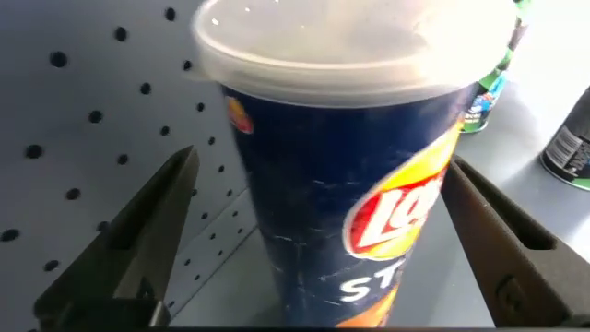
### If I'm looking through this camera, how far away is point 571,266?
2.9 inches.

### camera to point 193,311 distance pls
8.6 inches.

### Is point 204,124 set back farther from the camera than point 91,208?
Yes.

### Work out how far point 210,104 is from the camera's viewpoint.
6.8 inches.

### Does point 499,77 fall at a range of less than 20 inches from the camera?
Yes.

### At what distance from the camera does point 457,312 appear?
8.0 inches.

